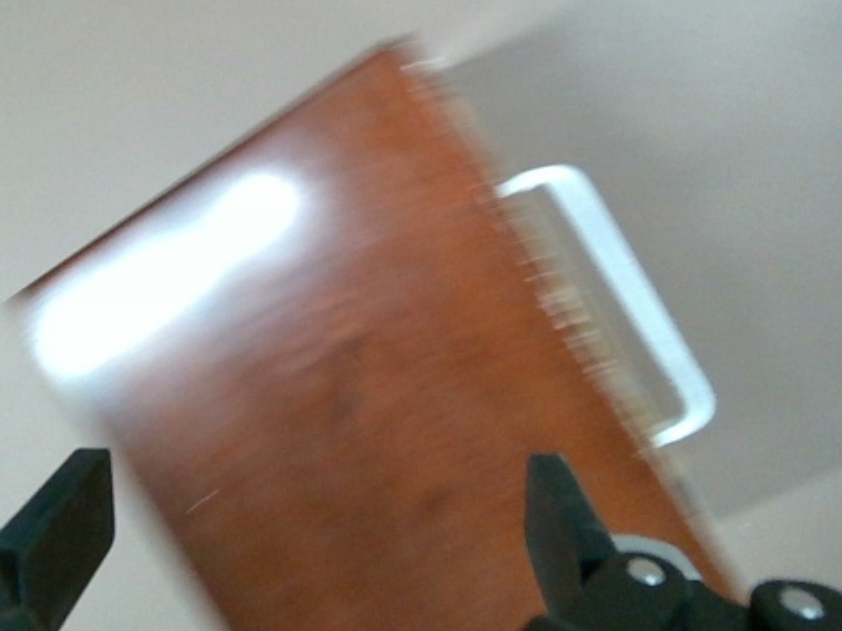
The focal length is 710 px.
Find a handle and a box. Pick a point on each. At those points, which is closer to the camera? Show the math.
Handle: pixel (630, 314), depth ≈ 52.8 cm
Box: pixel (323, 381), depth ≈ 35.5 cm
Depths: 35.5 < 52.8
Answer: box
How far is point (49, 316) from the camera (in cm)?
38.8
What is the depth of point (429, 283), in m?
0.337
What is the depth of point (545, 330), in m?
0.327
